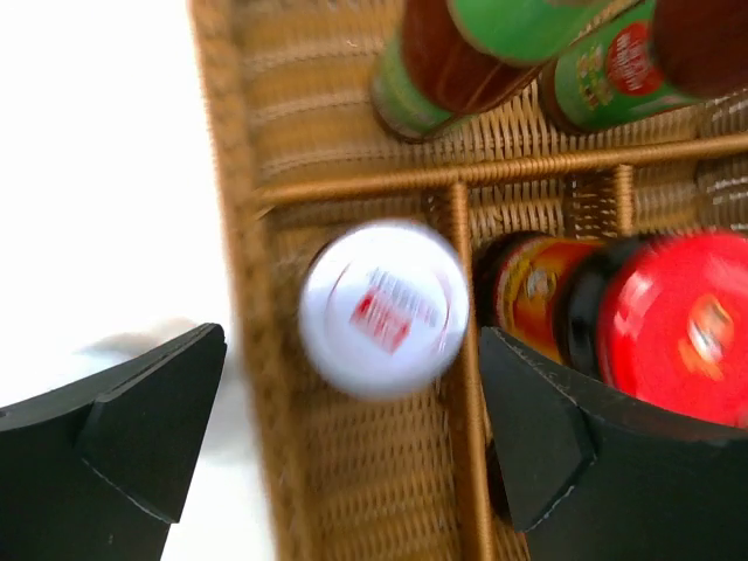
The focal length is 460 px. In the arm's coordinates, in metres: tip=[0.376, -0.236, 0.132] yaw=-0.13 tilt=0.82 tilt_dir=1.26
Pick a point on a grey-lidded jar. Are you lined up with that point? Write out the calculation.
Grey-lidded jar: at (386, 298)
Where the gripper would land, going straight down: (343, 329)
Gap right in the image ≈ 0.016 m
Gap up in the image ≈ 0.011 m
Image right, in the arm's axes = (cos(yaw), sin(yaw)) = (cos(-0.13), sin(-0.13)) = (0.992, -0.130)
Image up, in the arm's axes = (-sin(yaw), cos(yaw)) = (0.130, 0.992)
Move = gap right × image right + gap up × image up = 0.016 × (0.992, -0.130) + 0.011 × (0.130, 0.992) = (0.017, 0.009) m
New position = tip + move = (0.376, -0.236) + (0.017, 0.009) = (0.393, -0.227) m
Length of the move = √(0.017² + 0.009²) = 0.019 m
Lined up (within 0.02 m)? 0.019 < 0.02, so yes
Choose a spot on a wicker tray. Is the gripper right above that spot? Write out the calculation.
Wicker tray: at (382, 479)
Where the gripper would land, going straight down: (343, 329)
Gap right in the image ≈ 0.037 m
Gap up in the image ≈ -0.112 m
Image right, in the arm's axes = (cos(yaw), sin(yaw)) = (cos(-0.13), sin(-0.13)) = (0.992, -0.130)
Image up, in the arm's axes = (-sin(yaw), cos(yaw)) = (0.130, 0.992)
Move = gap right × image right + gap up × image up = 0.037 × (0.992, -0.130) + (-0.112) × (0.130, 0.992) = (0.022, -0.116) m
New position = tip + move = (0.376, -0.236) + (0.022, -0.116) = (0.398, -0.352) m
Length of the move = √(0.022² + (-0.116)²) = 0.118 m
Lined up (within 0.02 m)? 0.118 ≥ 0.02, so no
